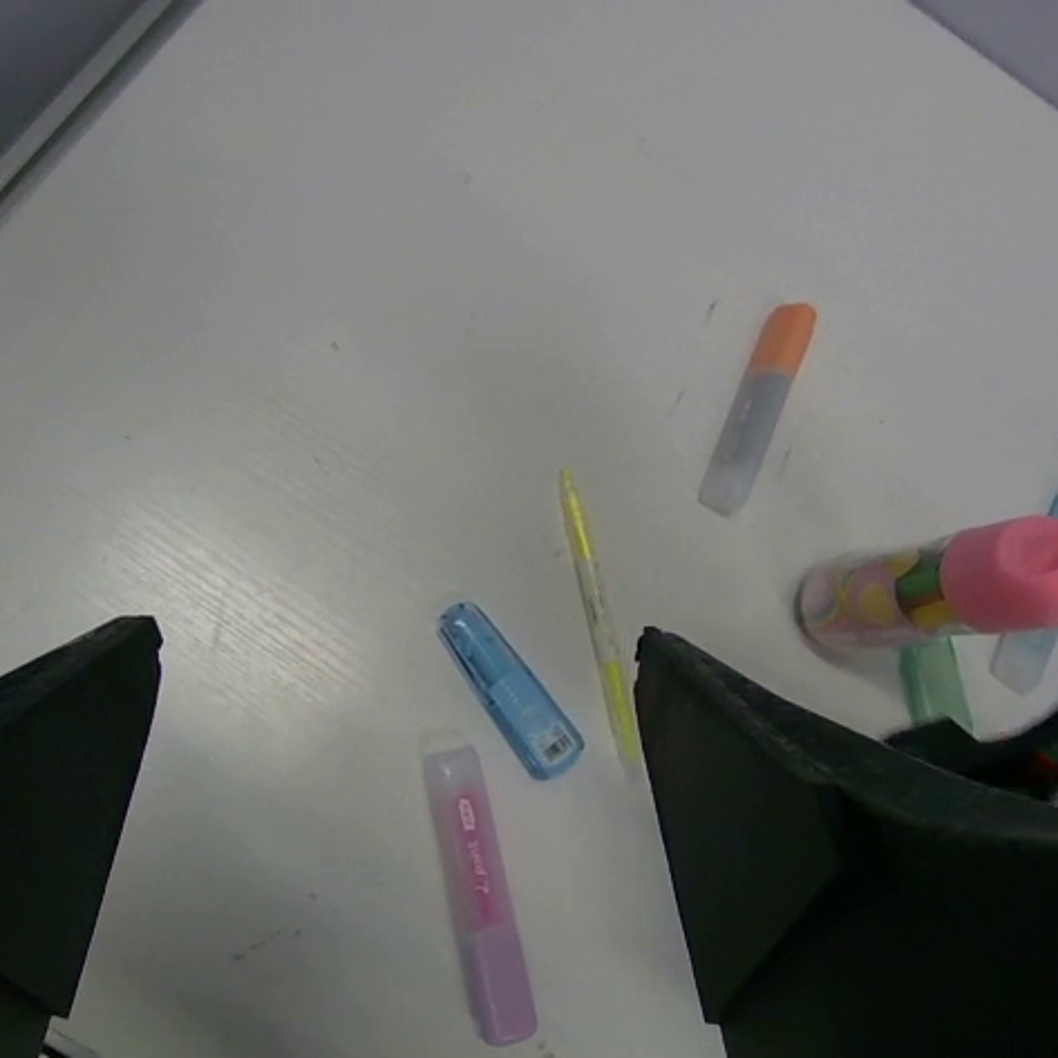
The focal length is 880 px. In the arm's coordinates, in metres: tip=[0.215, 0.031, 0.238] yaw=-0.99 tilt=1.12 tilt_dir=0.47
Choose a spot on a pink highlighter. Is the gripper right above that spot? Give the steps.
Pink highlighter: pixel (488, 940)
Going straight down, the gripper lands at: (290, 705)
Gap right in the image ≈ 0.082 m
Gap up in the image ≈ -0.093 m
Image right, in the arm's axes = (cos(yaw), sin(yaw)) = (cos(-0.99), sin(-0.99)) = (0.549, -0.836)
Image up, in the arm's axes = (-sin(yaw), cos(yaw)) = (0.836, 0.549)
Move = gap right × image right + gap up × image up = 0.082 × (0.549, -0.836) + (-0.093) × (0.836, 0.549) = (-0.033, -0.120) m
Target = tip + move = (0.215, 0.031) + (-0.033, -0.120) = (0.182, -0.089) m
Distance to move = √((-0.033)² + (-0.120)²) = 0.124 m
Lined up (within 0.02 m)? 0.124 ≥ 0.02, so no
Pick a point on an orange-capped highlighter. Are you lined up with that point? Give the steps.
Orange-capped highlighter: pixel (781, 345)
Going straight down, the gripper lands at: (290, 705)
Gap right in the image ≈ 0.234 m
Gap up in the image ≈ 0.180 m
Image right, in the arm's axes = (cos(yaw), sin(yaw)) = (cos(-0.99), sin(-0.99)) = (0.549, -0.836)
Image up, in the arm's axes = (-sin(yaw), cos(yaw)) = (0.836, 0.549)
Move = gap right × image right + gap up × image up = 0.234 × (0.549, -0.836) + 0.180 × (0.836, 0.549) = (0.279, -0.097) m
Target = tip + move = (0.215, 0.031) + (0.279, -0.097) = (0.494, -0.066) m
Distance to move = √(0.279² + (-0.097)²) = 0.295 m
Lined up (within 0.02 m)? 0.295 ≥ 0.02, so no
